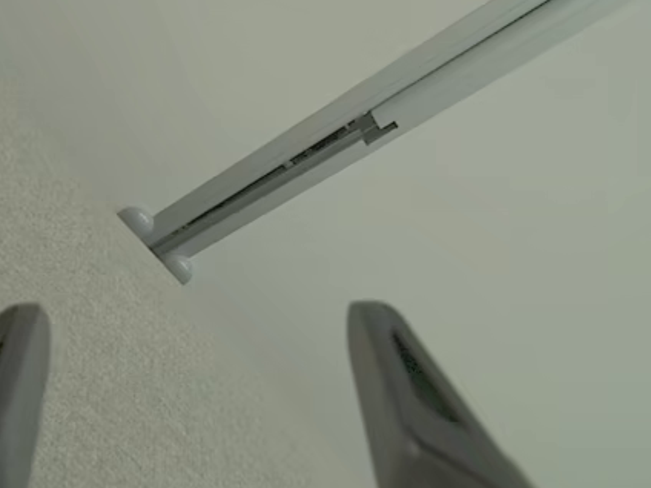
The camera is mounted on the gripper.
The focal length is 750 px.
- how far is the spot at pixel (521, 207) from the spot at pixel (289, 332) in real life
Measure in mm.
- Roughly 298 mm in a straight line.
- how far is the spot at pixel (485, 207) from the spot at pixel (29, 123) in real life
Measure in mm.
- Roughly 559 mm in a straight line.
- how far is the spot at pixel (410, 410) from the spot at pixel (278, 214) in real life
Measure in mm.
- Roughly 748 mm in a straight line.
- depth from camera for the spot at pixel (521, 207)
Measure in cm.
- That's 85.1 cm.
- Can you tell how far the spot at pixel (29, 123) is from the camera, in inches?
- 15.6 in or so.
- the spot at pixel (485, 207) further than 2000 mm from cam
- no
